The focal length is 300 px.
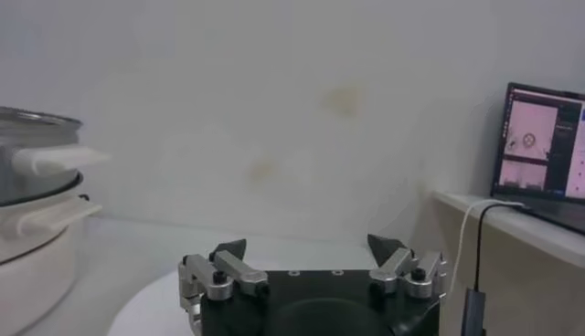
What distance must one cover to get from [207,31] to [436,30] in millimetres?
478

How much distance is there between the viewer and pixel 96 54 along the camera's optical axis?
1.979 ft

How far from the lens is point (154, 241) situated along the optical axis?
568 mm

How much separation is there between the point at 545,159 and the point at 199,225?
0.78 meters

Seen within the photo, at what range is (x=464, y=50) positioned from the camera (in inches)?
25.55

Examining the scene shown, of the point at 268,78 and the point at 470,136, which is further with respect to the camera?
the point at 470,136

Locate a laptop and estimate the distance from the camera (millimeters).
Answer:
(547, 151), 656 millimeters

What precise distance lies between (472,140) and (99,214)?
841 mm

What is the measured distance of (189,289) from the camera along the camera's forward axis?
0.17 meters

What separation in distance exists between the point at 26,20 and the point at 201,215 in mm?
511

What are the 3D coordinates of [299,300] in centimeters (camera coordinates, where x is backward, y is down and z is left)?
(-14.1, 6.0, -0.2)

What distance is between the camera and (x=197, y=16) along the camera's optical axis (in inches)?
23.65

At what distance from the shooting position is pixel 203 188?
2.123 ft

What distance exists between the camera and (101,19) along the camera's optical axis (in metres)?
0.60

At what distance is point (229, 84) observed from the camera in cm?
61.7

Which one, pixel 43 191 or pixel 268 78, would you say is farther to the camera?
pixel 268 78

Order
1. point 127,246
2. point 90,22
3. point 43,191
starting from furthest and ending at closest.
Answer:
point 90,22, point 127,246, point 43,191

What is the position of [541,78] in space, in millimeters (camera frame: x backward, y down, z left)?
(-676, -215, -561)
